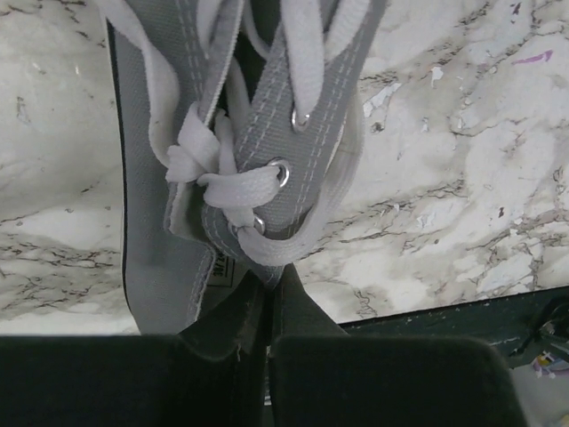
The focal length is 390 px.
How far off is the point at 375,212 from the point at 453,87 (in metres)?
0.077

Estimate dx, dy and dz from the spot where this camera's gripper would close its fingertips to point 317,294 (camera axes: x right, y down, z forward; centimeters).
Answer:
(2.6, 3.2, 10.0)

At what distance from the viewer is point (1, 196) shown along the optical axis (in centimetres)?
15.0

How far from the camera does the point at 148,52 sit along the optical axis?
4.12 inches

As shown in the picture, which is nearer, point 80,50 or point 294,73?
point 294,73

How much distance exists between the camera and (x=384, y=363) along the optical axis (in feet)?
0.104

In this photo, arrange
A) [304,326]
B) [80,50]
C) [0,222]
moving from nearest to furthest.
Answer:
[304,326], [80,50], [0,222]

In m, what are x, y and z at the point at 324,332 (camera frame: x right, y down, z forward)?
(0.008, 0.025, 0.080)

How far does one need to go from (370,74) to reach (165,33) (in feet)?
0.329

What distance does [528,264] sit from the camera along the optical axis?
325 mm

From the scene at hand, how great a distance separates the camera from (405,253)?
0.256m

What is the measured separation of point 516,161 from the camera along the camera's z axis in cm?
24.2

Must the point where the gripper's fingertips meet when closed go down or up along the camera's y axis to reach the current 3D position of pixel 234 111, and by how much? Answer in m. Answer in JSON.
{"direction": "up", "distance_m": 0.047}

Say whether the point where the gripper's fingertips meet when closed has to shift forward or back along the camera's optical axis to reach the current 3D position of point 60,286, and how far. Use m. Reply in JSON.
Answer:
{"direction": "forward", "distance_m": 0.032}

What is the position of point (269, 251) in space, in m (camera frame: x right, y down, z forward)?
(-0.004, 0.011, 0.107)

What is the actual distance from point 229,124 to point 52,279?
0.430ft

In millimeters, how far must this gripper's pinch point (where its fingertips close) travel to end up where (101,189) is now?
79

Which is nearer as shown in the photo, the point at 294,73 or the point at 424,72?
the point at 294,73

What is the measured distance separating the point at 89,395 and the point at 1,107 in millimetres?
141

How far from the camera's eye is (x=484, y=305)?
34.0 centimetres

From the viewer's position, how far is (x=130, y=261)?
0.163m

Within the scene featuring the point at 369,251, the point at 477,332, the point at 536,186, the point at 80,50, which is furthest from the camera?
the point at 477,332

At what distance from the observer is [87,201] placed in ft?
0.533

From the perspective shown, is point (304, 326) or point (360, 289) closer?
point (304, 326)

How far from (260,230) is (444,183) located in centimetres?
16.3

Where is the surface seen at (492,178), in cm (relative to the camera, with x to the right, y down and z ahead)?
(13.3, -2.3, 24.3)

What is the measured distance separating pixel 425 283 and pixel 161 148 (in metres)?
0.235
